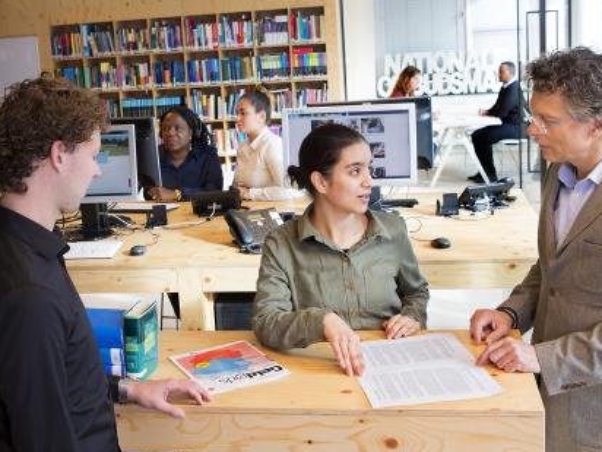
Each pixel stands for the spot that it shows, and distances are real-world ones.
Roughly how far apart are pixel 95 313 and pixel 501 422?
947 millimetres

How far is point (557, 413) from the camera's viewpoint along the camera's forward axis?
2.14 metres

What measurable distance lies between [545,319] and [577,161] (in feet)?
1.30

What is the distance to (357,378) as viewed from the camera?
2.05 metres

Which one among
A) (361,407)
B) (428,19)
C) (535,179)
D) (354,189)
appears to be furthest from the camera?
(428,19)

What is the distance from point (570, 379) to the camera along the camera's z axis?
1974mm

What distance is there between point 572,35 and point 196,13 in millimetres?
3943

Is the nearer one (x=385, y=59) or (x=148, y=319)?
(x=148, y=319)

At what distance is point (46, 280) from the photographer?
155cm

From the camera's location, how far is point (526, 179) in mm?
9797

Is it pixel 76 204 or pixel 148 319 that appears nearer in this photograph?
pixel 76 204

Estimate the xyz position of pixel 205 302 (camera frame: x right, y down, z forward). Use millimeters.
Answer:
(-406, 321, 3698)

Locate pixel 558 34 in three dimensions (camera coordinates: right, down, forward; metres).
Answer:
(2.92, -2.18, 10.13)

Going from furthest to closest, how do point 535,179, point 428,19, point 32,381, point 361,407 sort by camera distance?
1. point 428,19
2. point 535,179
3. point 361,407
4. point 32,381

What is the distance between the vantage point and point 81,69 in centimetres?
944

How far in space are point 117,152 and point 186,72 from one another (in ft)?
17.2

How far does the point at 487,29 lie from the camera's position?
13414 mm

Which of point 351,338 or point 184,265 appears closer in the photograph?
point 351,338

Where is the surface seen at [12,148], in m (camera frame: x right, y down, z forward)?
(-0.55, -0.15, 1.62)

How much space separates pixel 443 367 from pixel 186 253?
1.92 metres

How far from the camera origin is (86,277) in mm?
3679

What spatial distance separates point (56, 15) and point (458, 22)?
6617 mm

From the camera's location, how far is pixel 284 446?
76.3 inches
